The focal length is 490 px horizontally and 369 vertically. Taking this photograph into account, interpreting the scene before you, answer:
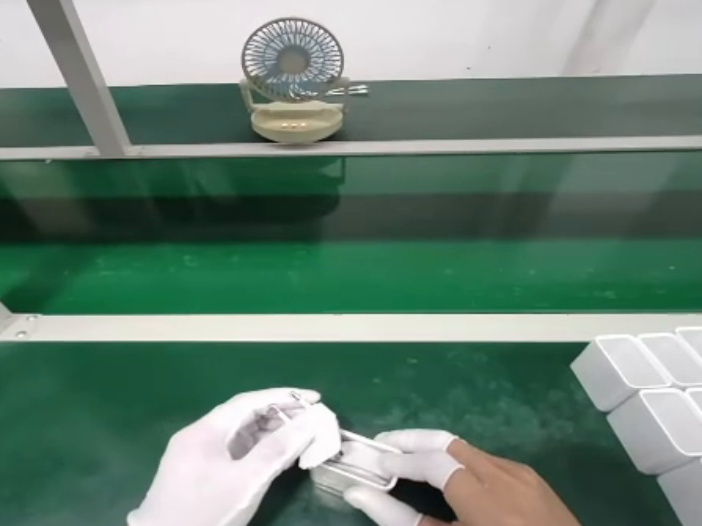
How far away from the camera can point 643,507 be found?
0.357 m

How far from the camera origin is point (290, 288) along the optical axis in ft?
1.702

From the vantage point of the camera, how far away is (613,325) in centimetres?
42.8

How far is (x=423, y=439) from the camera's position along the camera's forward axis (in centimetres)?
30.7

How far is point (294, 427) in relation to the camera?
303mm

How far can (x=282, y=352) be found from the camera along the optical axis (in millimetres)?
448

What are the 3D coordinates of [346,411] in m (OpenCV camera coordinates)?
(-0.005, 0.158, 0.399)

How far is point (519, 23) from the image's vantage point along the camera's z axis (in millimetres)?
2060

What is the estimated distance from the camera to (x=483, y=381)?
0.431 metres

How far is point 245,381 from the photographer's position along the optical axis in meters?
0.421
